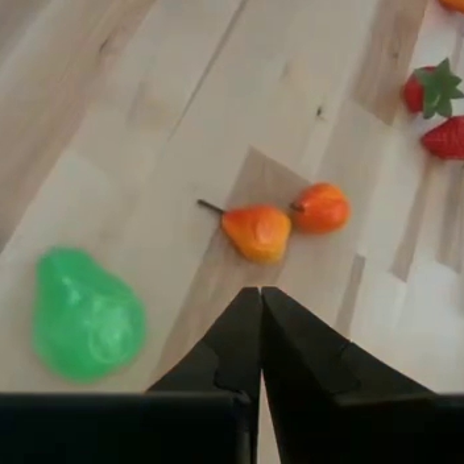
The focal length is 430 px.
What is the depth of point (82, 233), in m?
0.21
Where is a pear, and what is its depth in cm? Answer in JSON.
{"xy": [85, 317], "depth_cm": 17.8}
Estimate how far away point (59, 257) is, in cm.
19.3
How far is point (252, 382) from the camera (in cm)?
6.0
